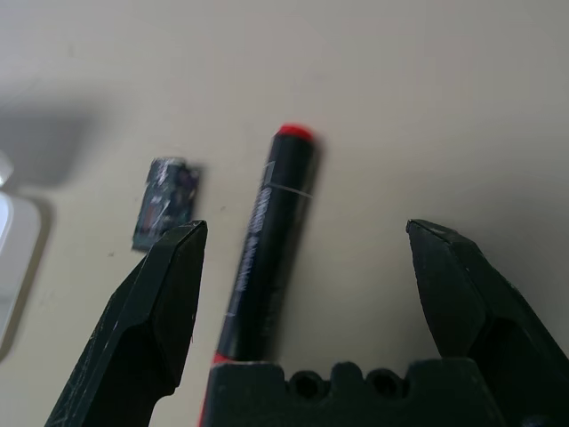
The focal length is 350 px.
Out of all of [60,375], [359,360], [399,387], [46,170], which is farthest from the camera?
[46,170]

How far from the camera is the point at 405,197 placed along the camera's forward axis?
0.463 ft

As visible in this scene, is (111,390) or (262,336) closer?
(111,390)

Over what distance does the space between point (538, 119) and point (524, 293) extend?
68mm

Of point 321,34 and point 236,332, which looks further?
point 321,34

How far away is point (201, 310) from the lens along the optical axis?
0.15m

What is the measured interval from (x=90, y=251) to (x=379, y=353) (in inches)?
5.61

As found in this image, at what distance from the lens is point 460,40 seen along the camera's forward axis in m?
0.15

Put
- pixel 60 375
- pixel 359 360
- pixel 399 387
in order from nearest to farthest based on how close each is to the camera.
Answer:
1. pixel 399 387
2. pixel 359 360
3. pixel 60 375

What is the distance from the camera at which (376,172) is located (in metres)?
0.15

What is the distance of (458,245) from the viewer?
0.316ft

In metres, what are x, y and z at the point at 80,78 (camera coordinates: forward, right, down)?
(0.209, -0.121, -0.081)

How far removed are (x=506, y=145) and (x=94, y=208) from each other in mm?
192

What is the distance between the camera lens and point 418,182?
0.14 metres

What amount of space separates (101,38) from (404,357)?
0.787ft

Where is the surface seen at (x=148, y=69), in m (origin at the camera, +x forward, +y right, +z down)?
(0.197, -0.074, -0.081)

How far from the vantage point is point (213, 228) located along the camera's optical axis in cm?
16.0

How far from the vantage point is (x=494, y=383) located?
79 millimetres

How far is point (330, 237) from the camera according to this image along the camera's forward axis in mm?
144

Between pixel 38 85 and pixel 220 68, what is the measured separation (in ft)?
0.40

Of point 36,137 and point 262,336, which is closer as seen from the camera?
point 262,336

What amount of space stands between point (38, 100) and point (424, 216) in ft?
0.75

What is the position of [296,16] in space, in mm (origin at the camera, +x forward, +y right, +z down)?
(181, 9, -102)
